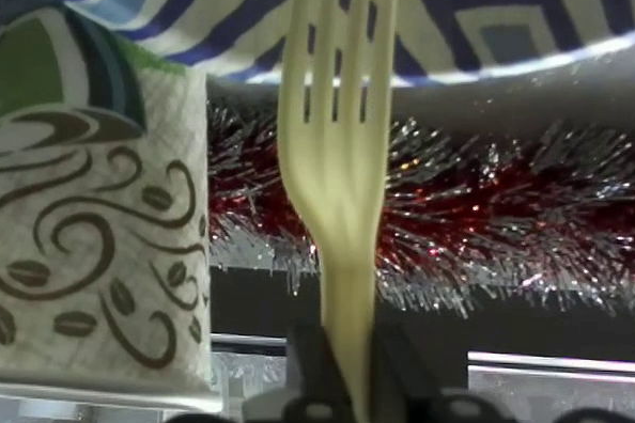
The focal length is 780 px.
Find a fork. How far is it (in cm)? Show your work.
Pixel: (329, 137)
Edge pixels: (289, 196), (383, 202)
Size in the image = sqrt((383 - 289)^2 + (202 - 196)^2) = 94 px
Actual size ≈ 2.0 cm
Distance = focal length * actual size / size in the image = 780 * 2.0 / 94 = 16.6 cm
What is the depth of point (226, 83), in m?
0.269
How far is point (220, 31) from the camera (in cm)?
17.9
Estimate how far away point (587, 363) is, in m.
0.503
